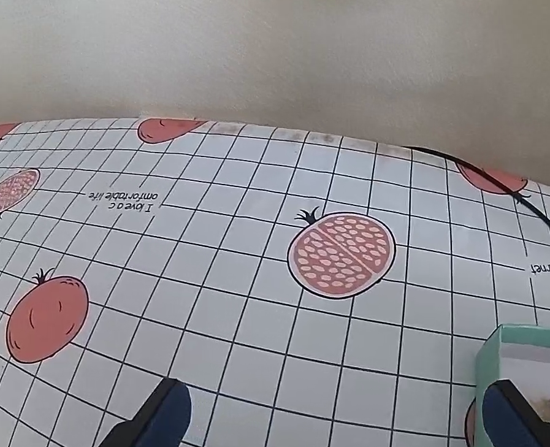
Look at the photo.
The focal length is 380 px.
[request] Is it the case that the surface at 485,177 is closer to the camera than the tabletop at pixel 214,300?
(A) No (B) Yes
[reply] (A) No
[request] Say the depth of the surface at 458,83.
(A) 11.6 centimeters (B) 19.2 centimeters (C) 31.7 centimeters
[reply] (C) 31.7 centimeters
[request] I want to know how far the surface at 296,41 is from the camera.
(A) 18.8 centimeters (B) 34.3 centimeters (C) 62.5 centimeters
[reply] (B) 34.3 centimeters
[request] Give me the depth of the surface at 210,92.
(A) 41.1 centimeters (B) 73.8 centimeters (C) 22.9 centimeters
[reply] (A) 41.1 centimeters
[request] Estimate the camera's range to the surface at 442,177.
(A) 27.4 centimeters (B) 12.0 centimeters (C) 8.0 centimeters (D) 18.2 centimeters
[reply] (A) 27.4 centimeters
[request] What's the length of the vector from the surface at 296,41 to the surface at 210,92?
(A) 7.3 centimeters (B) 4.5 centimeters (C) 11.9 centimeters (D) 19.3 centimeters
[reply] (C) 11.9 centimeters
